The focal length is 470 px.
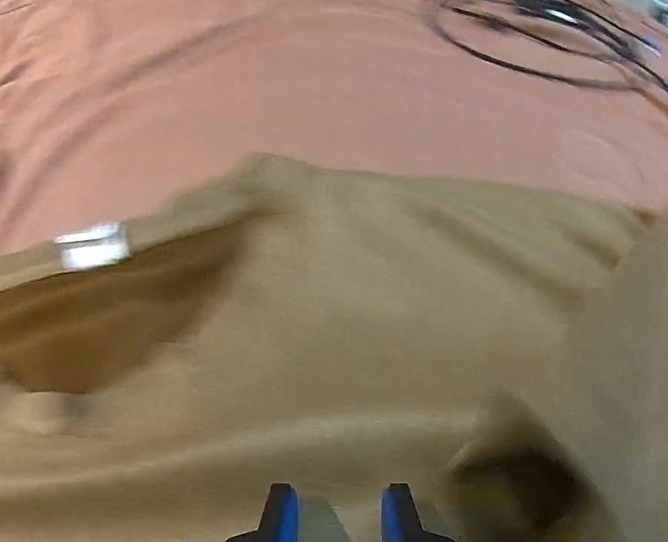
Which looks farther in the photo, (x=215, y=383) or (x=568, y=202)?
(x=568, y=202)

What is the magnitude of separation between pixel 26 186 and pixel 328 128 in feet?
0.557

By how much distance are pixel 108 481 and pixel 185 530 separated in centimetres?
2.9

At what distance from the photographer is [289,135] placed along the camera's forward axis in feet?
0.752

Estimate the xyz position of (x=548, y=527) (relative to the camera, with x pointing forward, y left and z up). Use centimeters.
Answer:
(10.7, -6.2, -7.0)

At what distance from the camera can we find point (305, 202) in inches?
7.51

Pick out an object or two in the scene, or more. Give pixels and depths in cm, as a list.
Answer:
- olive-tan printed cotton T-shirt (332, 345): 14.8 cm

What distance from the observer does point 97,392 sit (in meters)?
0.138

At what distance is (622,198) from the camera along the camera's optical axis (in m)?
0.209

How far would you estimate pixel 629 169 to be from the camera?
229 millimetres

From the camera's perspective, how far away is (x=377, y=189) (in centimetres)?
19.6

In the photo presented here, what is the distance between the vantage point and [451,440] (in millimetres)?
126

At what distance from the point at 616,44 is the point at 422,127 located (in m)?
0.306

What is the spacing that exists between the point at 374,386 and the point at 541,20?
1.325ft

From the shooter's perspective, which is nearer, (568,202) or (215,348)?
(215,348)

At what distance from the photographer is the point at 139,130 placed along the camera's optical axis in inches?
9.56

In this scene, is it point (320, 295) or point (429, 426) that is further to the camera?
point (320, 295)

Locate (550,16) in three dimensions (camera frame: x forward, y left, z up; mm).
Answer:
(373, -204, 263)
